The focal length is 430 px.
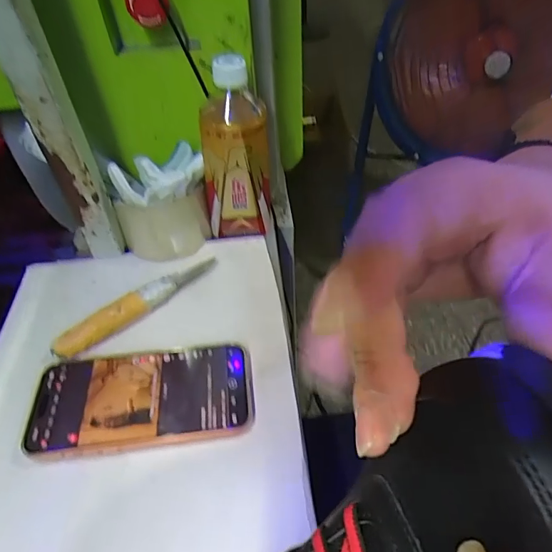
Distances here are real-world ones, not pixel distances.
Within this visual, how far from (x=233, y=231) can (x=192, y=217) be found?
4.7 centimetres

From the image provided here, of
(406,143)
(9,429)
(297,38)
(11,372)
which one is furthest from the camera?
(406,143)

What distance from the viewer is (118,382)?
13.52 inches

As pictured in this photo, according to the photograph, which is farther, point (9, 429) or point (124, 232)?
point (124, 232)

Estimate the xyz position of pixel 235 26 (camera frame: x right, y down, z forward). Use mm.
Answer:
(-36, -225, 390)

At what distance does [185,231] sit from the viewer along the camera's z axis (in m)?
0.47

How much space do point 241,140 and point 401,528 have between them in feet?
1.14

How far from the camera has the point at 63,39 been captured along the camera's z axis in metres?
0.39

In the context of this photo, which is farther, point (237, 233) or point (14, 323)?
point (237, 233)

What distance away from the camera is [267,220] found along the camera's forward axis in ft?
1.57

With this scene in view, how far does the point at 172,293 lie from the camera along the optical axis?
0.41 metres

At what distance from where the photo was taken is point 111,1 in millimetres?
393

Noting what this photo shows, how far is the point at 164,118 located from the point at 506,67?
1.20 metres

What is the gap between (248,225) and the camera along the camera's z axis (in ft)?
1.56

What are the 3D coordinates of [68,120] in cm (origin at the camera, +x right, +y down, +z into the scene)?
(-17.4, -13.0, 36.2)

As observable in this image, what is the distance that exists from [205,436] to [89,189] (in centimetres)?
24.8

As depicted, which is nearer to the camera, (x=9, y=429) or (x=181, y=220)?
(x=9, y=429)

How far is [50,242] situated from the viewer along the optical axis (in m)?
0.59

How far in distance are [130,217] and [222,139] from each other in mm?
128

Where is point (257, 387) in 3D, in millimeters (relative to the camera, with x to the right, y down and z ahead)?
(-15, 89, 346)

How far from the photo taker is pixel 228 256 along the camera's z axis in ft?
1.50

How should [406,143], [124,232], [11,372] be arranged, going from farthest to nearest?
[406,143]
[124,232]
[11,372]

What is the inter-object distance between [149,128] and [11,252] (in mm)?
284
